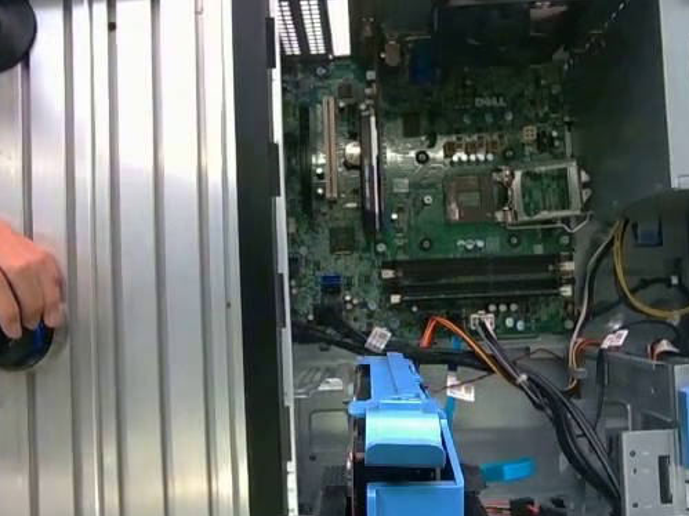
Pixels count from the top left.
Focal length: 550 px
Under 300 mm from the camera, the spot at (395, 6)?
nope
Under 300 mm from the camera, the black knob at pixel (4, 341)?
nope
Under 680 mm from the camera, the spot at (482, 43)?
yep
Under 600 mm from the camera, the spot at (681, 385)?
yep
